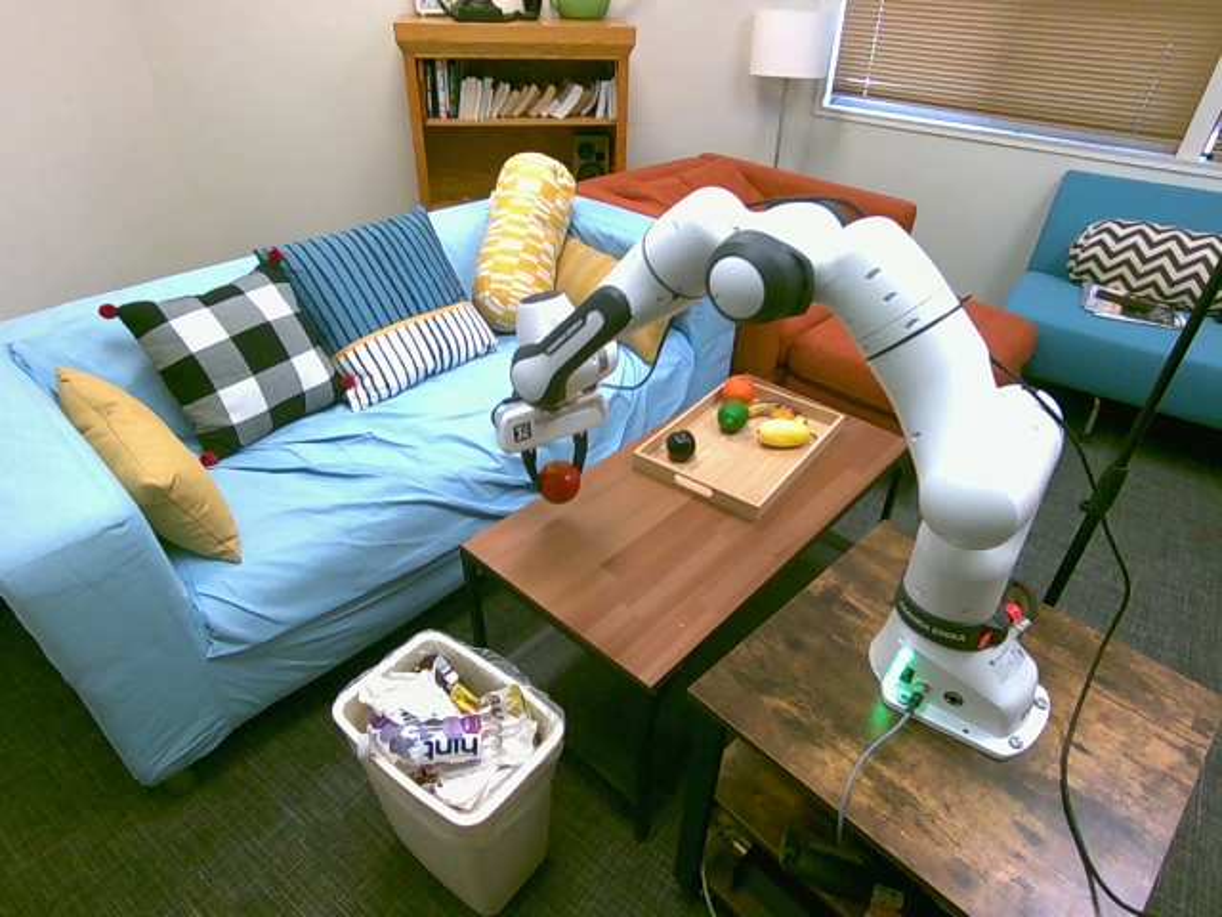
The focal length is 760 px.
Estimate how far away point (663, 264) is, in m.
0.967
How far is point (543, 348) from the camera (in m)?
1.071
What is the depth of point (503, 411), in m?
1.256
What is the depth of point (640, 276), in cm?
96.8
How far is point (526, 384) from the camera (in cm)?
110.6
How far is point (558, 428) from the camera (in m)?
1.308
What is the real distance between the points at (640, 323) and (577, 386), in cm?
17.1
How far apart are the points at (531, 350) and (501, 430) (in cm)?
21.6
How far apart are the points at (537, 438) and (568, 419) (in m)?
0.063
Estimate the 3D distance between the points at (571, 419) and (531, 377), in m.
0.228
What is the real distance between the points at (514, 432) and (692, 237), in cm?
49.5
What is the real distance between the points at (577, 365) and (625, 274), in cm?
14.7
